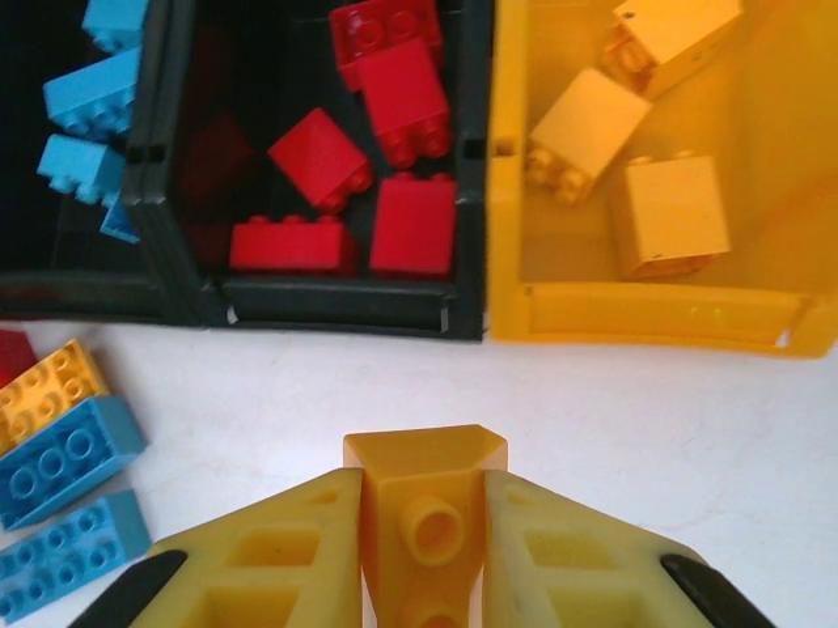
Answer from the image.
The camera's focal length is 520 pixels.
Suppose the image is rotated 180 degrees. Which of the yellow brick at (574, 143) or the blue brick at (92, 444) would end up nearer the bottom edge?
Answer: the yellow brick
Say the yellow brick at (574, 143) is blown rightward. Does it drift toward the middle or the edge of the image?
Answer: the edge
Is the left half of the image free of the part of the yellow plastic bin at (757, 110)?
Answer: yes
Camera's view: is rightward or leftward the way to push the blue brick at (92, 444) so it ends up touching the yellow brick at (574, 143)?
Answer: rightward
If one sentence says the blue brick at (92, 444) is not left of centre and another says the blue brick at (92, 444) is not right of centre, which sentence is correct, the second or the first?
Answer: the second
